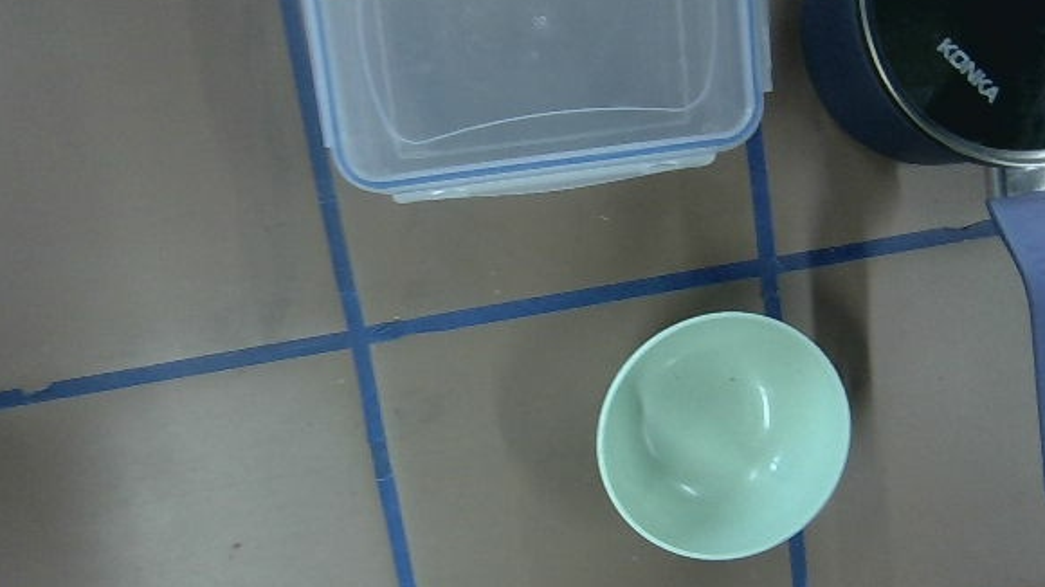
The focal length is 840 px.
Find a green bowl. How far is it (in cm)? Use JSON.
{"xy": [725, 420], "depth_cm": 48.7}
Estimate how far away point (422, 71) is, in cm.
37.6
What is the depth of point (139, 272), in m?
0.460
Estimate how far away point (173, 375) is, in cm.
47.1
